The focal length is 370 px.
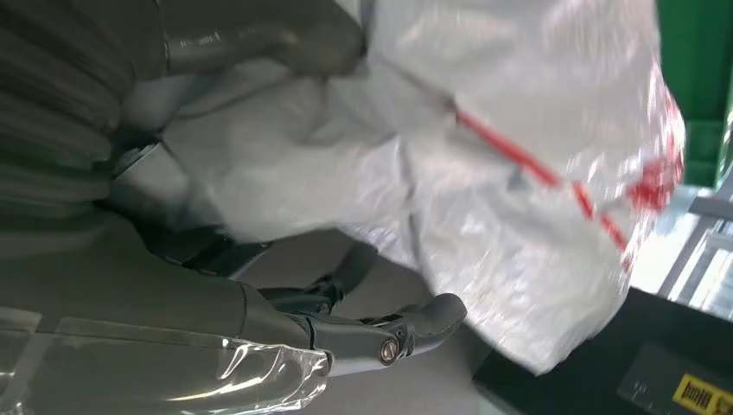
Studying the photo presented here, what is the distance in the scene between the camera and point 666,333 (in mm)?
148

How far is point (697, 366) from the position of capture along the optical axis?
0.137m

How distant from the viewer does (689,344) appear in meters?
0.142

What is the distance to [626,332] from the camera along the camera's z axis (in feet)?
0.512

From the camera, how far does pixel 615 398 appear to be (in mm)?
144

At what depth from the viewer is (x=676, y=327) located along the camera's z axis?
14.8cm
